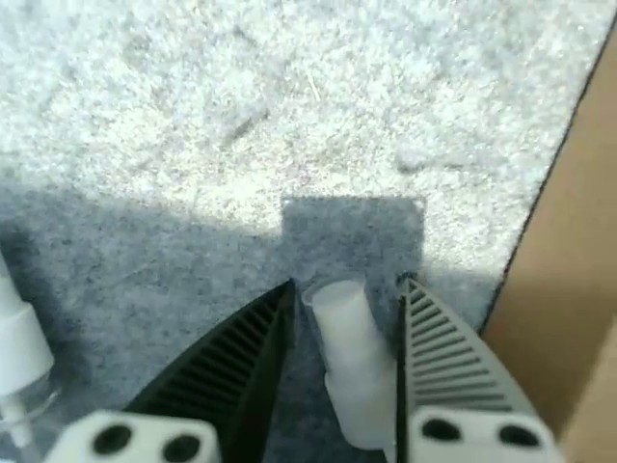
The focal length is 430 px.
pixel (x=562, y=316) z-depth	12 cm
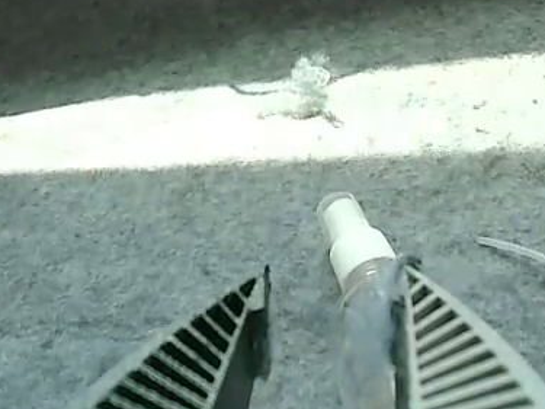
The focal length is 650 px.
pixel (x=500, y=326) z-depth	23 cm
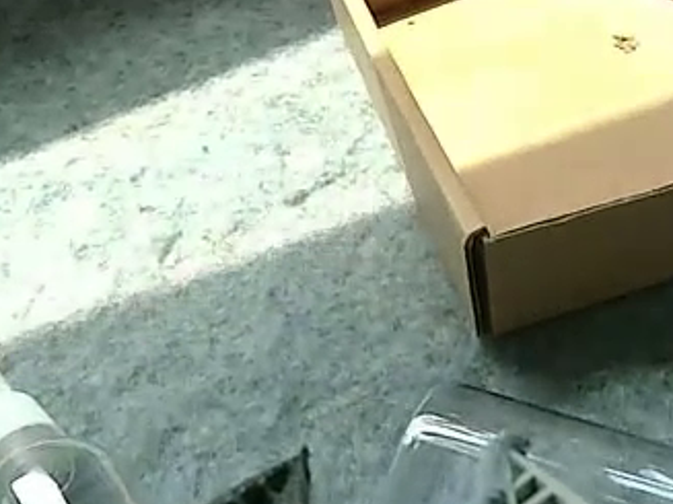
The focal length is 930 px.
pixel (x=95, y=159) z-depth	33 cm
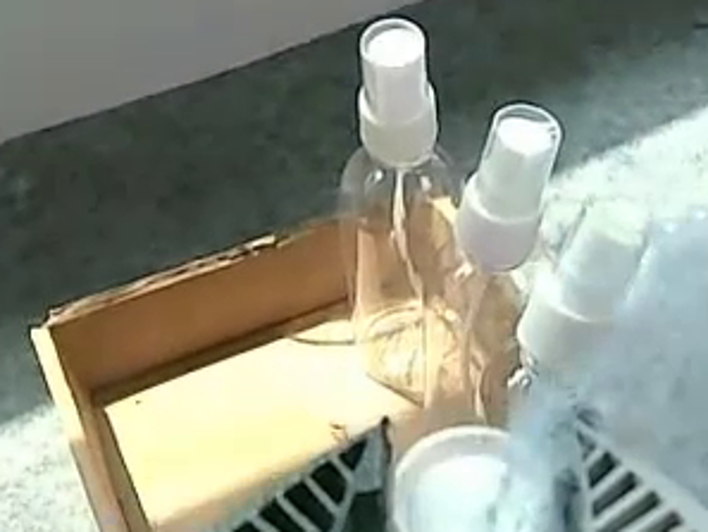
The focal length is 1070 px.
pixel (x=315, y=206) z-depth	46 cm
